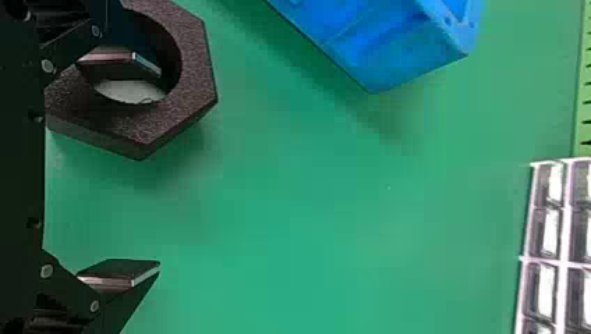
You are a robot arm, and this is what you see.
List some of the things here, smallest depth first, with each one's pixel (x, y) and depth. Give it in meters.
1. black hexagonal nut: [74, 109], 0.150 m
2. blue plastic bin: [384, 45], 0.244 m
3. clear plastic compartment tray: [555, 258], 0.405 m

